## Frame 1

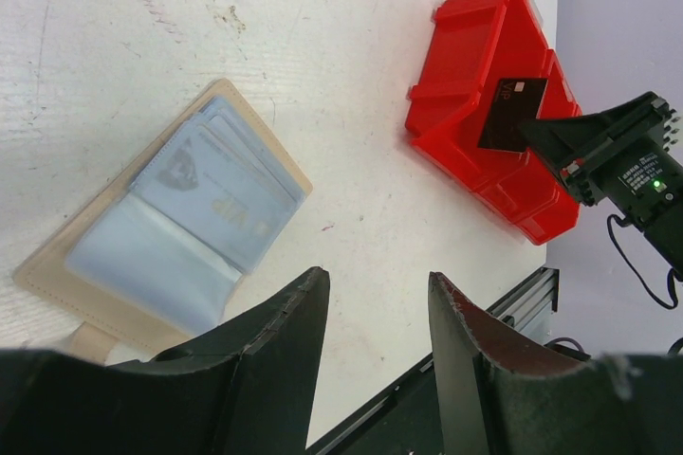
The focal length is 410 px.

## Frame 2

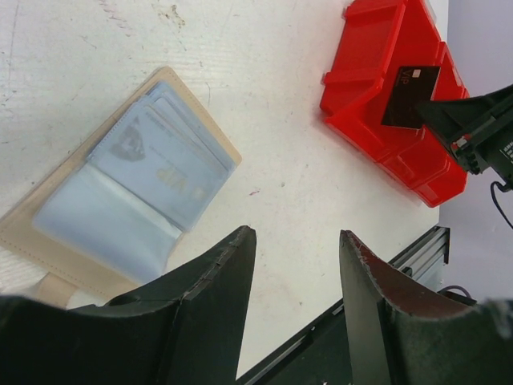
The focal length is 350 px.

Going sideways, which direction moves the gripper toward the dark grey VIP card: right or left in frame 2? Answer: right
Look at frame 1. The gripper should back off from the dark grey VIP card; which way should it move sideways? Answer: left
